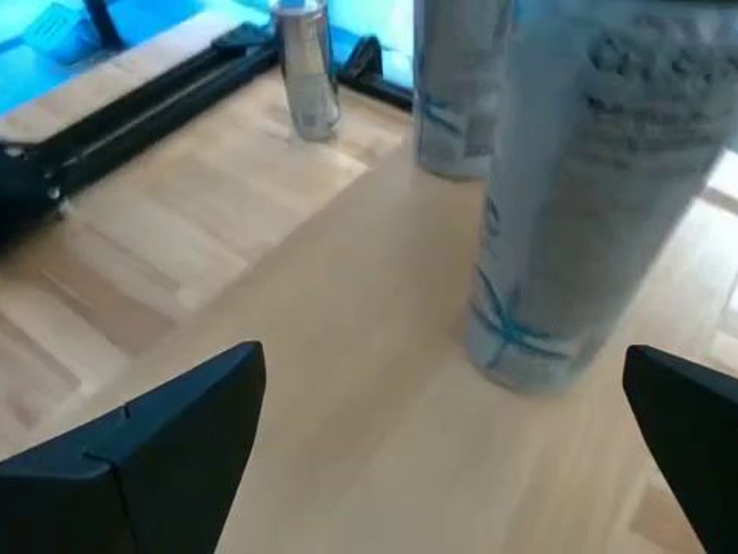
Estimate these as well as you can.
Sideways distance, fingertips to the small can at (300,31)? Roughly is fine. Answer: 11 centimeters left.
Distance from the jaw tips to the small can at (300,31) along the approach axis? Roughly is fine. Answer: Approx. 40 centimeters.
how about the small can at (300,31), up or down from the tool axis in the gripper cam? Answer: Up.
